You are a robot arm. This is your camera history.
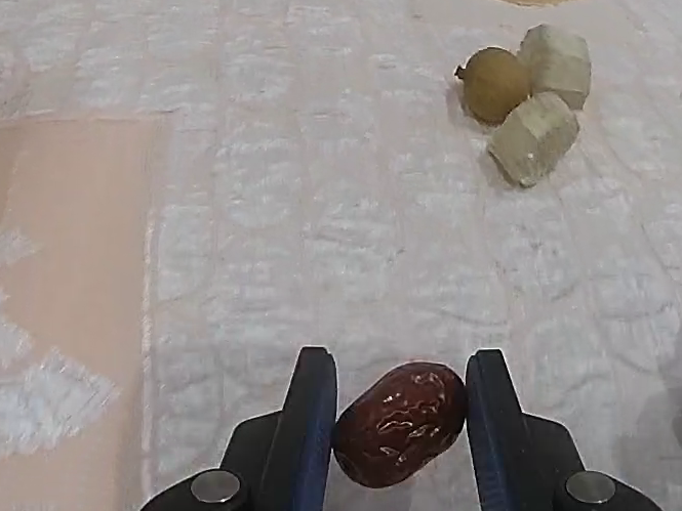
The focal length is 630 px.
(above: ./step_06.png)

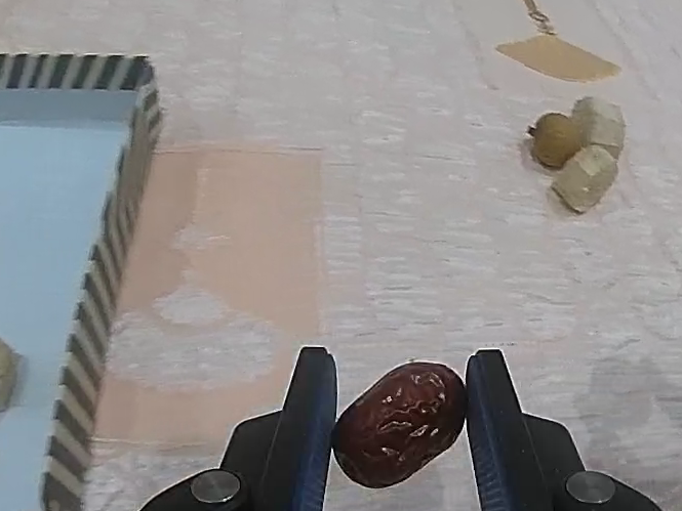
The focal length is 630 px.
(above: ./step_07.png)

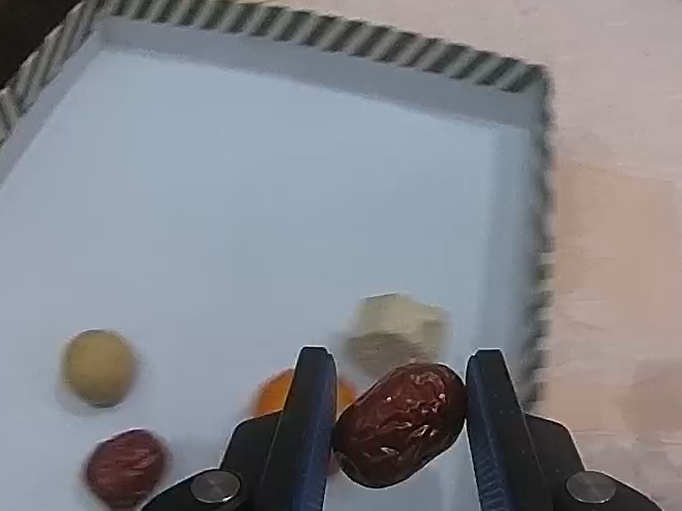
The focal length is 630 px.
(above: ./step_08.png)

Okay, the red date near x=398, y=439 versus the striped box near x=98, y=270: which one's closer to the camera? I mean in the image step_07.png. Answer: The red date.
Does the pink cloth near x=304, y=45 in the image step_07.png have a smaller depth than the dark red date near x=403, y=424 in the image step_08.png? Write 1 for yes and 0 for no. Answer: 0
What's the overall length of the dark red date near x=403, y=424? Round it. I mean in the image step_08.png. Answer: Approximately 0.03 metres.
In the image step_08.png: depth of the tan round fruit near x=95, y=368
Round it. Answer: Approximately 0.18 metres.
